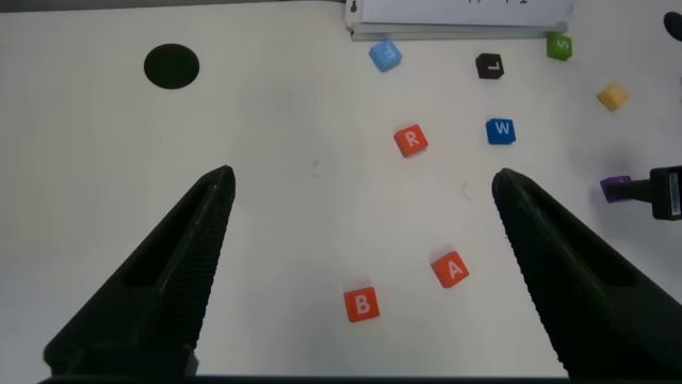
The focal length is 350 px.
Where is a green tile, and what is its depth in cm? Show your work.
Pixel: (558, 46)
Edges: (559, 33), (559, 60)
Size in pixels = 60 - 33 = 27 px
True size ≈ 3.8 cm
Depth = focal length * true size / size in pixels = 350 * 3.8 / 27 = 49.3 cm
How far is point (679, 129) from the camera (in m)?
0.519
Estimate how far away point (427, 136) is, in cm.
42.7
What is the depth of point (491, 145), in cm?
44.3
